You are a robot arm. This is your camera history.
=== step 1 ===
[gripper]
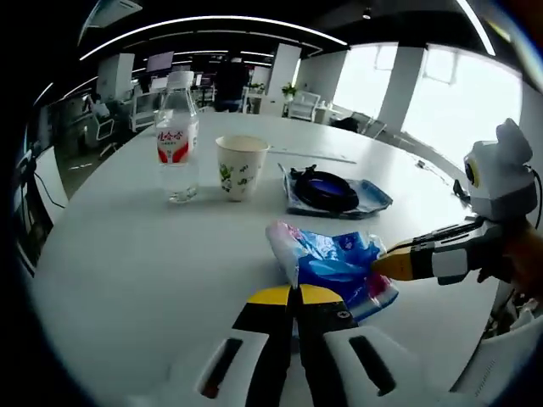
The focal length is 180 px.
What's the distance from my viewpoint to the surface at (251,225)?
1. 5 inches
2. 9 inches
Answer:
2.
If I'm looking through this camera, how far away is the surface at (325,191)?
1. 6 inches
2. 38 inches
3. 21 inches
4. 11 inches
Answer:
4.
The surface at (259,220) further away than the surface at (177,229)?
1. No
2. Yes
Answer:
2.
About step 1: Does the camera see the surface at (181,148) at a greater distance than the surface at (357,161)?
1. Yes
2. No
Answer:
2.
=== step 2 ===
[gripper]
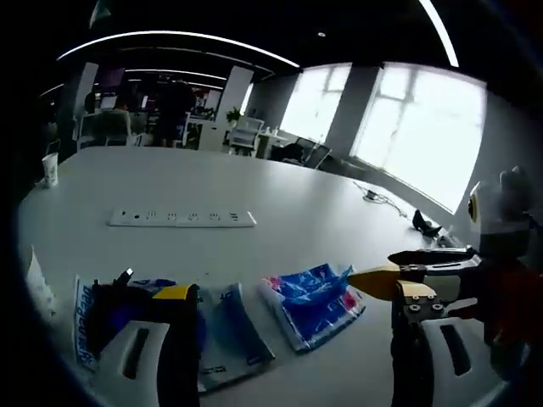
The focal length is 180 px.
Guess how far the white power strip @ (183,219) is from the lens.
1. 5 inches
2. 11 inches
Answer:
2.
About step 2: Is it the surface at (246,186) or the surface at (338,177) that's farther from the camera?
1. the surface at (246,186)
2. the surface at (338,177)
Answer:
2.
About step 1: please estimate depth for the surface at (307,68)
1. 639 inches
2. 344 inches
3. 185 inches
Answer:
3.
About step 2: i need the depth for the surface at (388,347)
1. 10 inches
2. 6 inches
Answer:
2.
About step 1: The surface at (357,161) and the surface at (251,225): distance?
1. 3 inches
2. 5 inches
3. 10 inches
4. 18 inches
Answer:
4.
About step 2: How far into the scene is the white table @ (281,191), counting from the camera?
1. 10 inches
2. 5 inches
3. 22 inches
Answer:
3.
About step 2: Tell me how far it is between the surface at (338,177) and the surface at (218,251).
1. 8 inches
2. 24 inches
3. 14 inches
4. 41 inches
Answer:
4.
